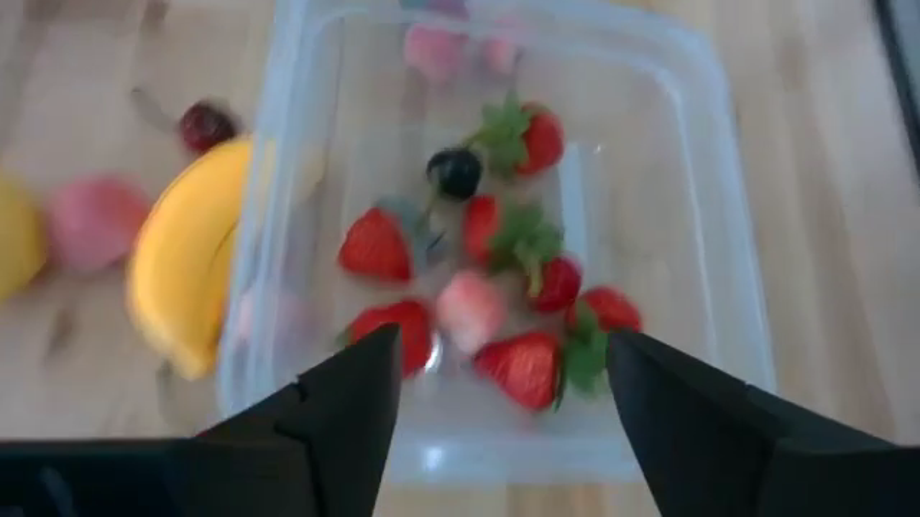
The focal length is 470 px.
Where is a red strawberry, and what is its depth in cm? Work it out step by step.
Position in the image: (519, 359)
Opposite edges: (500, 341), (557, 387)
Size in pixels = √((557 − 500)² + (387 − 341)²) = 73 px
Real size ≈ 2.8 cm
Distance = focal length × real size ÷ size in pixels = 470 × 2.8 ÷ 73 = 18.0 cm
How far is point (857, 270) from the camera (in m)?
0.268
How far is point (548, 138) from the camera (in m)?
0.207
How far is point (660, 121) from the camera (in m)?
0.263
